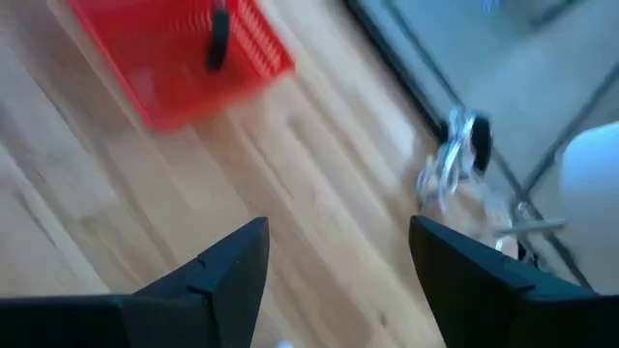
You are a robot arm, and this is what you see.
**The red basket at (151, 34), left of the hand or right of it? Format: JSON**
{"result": "left"}

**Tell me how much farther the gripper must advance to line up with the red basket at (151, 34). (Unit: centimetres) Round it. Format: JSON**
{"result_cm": 24}

